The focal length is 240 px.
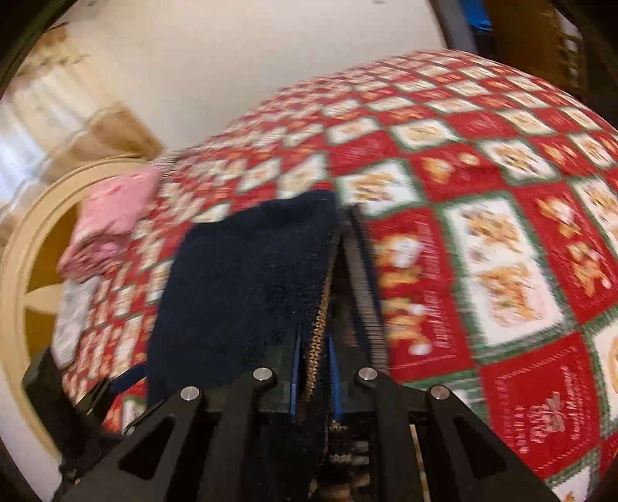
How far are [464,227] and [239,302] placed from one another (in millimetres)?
201

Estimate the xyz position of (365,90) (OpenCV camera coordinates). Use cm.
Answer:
(14.0, -45.5, 48.2)

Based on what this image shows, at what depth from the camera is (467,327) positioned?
0.438ft

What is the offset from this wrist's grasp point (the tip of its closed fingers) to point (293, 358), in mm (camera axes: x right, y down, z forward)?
(-8, -1, -42)

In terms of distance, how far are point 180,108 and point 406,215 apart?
187.1 cm

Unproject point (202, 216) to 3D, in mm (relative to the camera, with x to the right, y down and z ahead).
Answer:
(-210, -97, 420)

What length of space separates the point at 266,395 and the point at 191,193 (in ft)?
2.069

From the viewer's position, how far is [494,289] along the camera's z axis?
0.136 metres

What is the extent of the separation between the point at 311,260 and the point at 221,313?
3.48 inches

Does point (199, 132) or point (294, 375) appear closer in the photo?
point (294, 375)

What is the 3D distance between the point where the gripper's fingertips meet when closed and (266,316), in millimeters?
50

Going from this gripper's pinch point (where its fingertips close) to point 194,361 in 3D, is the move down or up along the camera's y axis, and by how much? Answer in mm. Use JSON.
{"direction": "down", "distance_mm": 43}

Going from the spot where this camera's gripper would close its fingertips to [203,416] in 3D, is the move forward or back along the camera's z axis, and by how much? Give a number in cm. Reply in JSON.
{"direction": "back", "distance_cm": 7.0}

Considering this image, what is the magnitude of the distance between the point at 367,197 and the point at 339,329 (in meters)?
0.150

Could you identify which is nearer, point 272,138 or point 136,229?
point 272,138

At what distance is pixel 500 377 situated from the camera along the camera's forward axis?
103 millimetres

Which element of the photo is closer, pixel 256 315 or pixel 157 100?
pixel 256 315

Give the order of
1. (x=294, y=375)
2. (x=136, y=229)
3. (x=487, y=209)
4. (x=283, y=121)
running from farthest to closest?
(x=136, y=229), (x=283, y=121), (x=487, y=209), (x=294, y=375)

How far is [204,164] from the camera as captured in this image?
69.2cm

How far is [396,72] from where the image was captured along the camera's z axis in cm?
51.0

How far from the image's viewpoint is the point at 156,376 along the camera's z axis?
0.176m

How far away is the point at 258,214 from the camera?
0.756ft

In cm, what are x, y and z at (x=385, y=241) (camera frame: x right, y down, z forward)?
(6.6, -2.2, 20.6)

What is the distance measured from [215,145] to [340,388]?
100.2cm

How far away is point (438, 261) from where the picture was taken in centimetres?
17.0

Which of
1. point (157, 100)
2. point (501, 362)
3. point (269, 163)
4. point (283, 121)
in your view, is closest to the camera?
point (501, 362)

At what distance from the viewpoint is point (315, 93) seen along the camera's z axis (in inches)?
26.52
